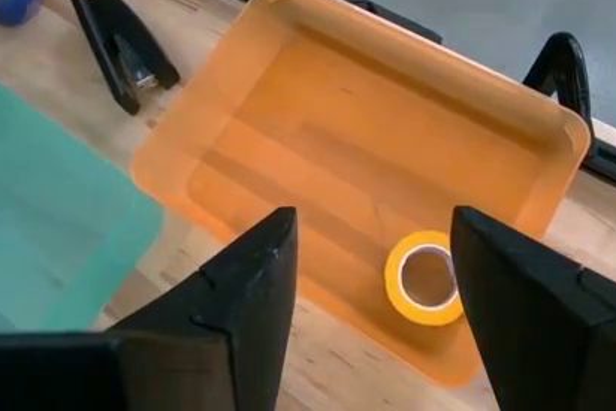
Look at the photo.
If the gripper and the yellow tape roll near x=425, y=277 were listed in the camera's left-to-right order, would the yellow tape roll near x=425, y=277 come last?
Yes.

To push the yellow tape roll near x=425, y=277 toward the gripper, which side of it should your hand go on, right or left, as seen from the camera?
Right.

